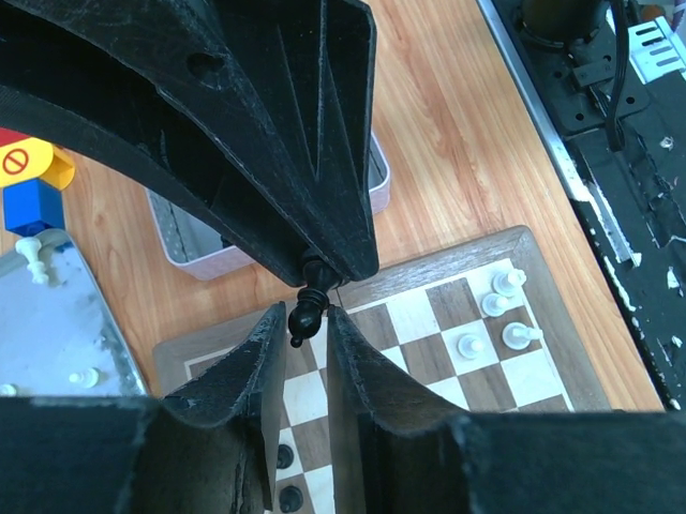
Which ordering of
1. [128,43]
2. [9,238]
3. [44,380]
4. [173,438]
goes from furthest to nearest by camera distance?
[9,238] > [44,380] > [128,43] > [173,438]

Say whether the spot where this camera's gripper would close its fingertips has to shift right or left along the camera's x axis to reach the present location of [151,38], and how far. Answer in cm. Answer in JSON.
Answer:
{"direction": "left", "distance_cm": 2.4}

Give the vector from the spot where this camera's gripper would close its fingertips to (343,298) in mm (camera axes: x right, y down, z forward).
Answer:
(12, 10, 182)

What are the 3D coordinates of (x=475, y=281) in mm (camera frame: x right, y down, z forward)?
(91, 17, 330)

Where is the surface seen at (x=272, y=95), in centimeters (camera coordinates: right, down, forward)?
(-1.6, -3.7, 10.5)

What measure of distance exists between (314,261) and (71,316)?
1.013ft

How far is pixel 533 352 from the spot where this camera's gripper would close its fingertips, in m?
0.221

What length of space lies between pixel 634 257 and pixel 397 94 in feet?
0.724

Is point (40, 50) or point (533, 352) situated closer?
point (40, 50)

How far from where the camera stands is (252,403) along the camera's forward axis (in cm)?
7.4

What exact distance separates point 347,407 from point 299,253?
0.085 m

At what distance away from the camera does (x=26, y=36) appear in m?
0.098

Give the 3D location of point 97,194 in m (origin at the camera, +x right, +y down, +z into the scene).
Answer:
(-0.216, -0.055, 0.392)

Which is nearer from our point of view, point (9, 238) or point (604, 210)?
point (604, 210)

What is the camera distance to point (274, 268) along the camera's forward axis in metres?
0.151

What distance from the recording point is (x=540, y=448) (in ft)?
0.112

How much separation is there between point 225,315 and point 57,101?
10.71 inches

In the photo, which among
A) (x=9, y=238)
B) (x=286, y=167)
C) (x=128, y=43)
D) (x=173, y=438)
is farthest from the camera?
(x=9, y=238)

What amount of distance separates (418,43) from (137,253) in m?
0.300

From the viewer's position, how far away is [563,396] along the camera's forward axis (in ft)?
1.011

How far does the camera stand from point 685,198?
1.168 ft

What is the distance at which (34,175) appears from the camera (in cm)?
36.5

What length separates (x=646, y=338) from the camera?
0.338 m

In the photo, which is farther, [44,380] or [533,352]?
[44,380]

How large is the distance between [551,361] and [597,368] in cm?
4.6

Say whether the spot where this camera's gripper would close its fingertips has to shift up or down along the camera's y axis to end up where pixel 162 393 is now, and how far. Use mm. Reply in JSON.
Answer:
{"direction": "down", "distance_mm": 79}

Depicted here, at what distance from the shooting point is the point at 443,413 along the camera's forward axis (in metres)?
0.071
